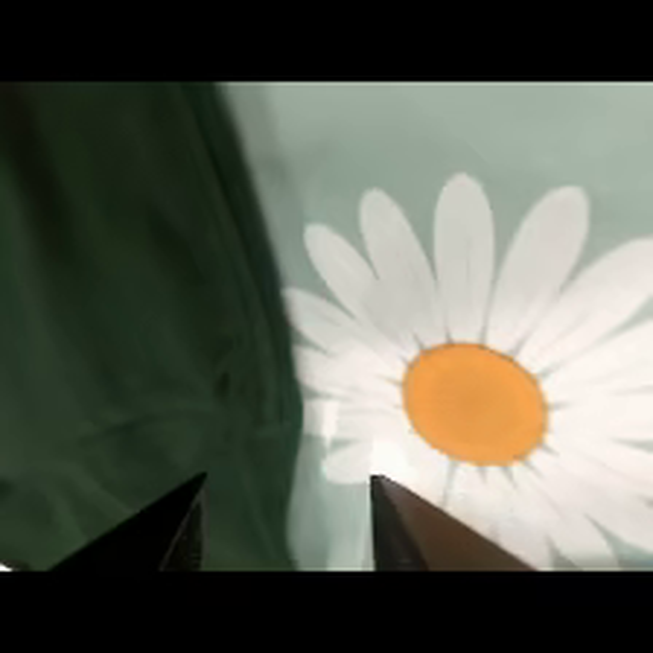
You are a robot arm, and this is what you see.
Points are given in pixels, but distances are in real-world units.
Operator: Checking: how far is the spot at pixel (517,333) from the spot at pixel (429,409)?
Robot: 0.037 m.
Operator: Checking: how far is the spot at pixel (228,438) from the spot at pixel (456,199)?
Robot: 0.124 m.
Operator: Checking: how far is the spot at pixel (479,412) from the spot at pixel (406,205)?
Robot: 0.063 m.
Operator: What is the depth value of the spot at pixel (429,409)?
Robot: 0.196 m.
